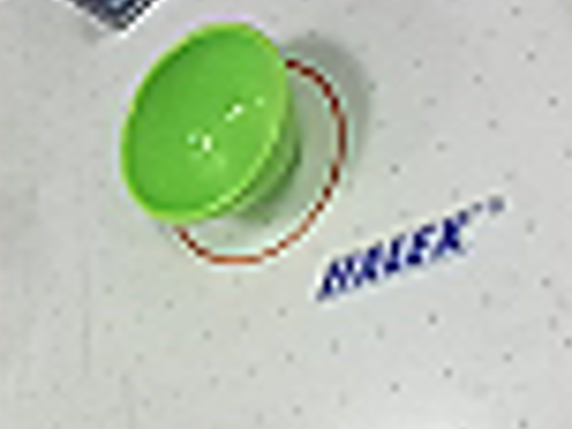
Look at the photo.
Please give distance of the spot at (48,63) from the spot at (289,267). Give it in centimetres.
30.8 cm
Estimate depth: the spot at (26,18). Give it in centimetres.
58.3 cm
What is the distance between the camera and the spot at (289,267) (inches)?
14.2 in
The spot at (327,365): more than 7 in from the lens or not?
yes
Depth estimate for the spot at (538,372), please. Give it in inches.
10.9 in
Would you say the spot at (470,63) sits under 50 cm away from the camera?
yes
